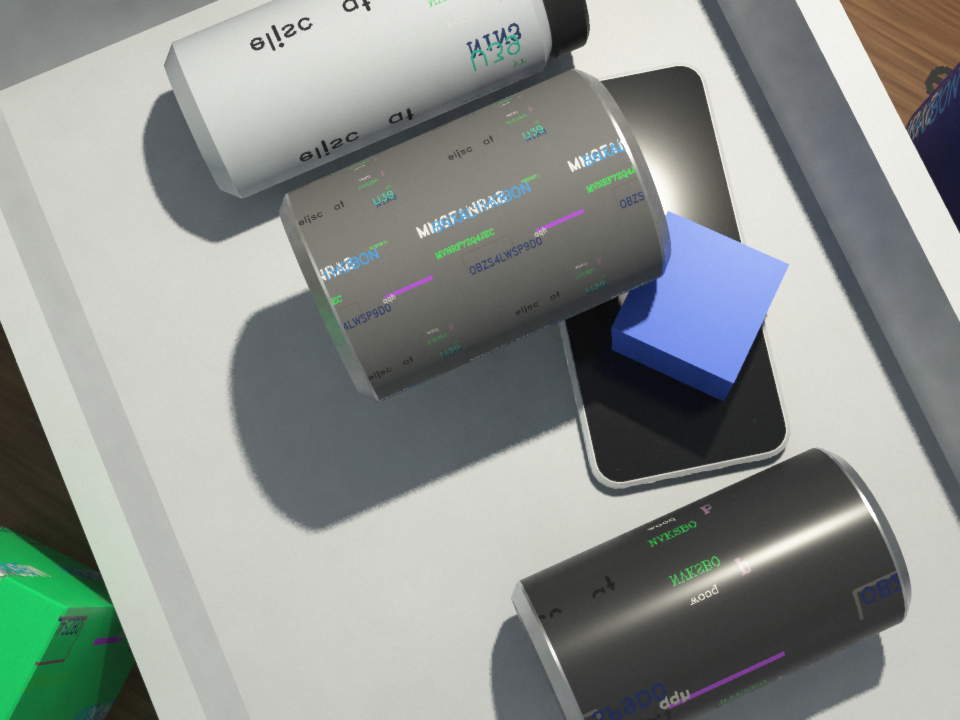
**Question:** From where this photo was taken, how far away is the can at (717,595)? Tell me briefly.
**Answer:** Close to 18.0 inches.

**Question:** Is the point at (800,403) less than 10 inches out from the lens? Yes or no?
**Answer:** no

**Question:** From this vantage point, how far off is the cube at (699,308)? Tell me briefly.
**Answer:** That's 19.0 inches.

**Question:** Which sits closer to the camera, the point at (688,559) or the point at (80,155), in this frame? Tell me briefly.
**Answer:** The point at (688,559) is nearer.

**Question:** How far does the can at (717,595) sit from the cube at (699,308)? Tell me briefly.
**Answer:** The distance is about 3.8 inches.

